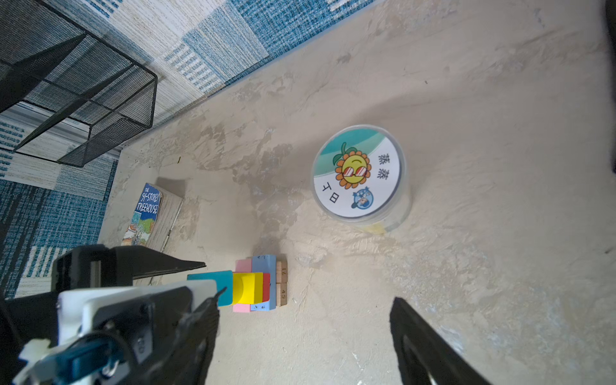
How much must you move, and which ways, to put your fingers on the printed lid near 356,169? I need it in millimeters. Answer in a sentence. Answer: Your fingertips get to the printed lid near 356,169 if you move the hand 46 mm to the right, 19 mm up and 111 mm forward.
